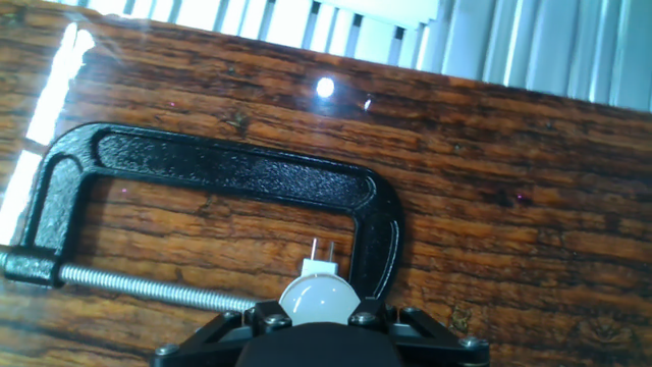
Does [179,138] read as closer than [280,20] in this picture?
Yes

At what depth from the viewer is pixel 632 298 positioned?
1.281ft

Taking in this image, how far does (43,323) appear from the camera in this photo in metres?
0.363

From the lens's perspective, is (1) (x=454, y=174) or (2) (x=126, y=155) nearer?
(2) (x=126, y=155)

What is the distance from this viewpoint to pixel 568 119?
0.412 m

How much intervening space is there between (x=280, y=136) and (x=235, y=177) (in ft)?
0.176

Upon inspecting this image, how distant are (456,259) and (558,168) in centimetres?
12.2

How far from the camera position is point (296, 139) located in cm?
39.6

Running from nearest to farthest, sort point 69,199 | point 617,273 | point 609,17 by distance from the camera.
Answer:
1. point 69,199
2. point 617,273
3. point 609,17

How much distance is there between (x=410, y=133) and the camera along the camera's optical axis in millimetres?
403

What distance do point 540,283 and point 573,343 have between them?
0.054 m

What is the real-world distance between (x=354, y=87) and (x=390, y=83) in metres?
0.033

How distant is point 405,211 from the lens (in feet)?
1.285

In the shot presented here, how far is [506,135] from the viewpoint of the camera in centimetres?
40.7

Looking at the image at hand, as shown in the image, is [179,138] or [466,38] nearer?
[179,138]

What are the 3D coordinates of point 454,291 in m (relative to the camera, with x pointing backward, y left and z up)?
(-0.384, -0.104, -0.093)

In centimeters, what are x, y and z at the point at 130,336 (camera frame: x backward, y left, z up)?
(-36.5, 15.6, -12.4)

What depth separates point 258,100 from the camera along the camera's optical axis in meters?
0.399

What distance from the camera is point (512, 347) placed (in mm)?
379

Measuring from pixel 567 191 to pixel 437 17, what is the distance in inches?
7.56

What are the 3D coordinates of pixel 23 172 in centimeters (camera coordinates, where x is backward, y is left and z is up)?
(-37.9, 25.0, 0.5)

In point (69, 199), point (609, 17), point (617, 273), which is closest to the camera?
point (69, 199)

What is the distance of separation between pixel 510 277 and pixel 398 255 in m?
0.100
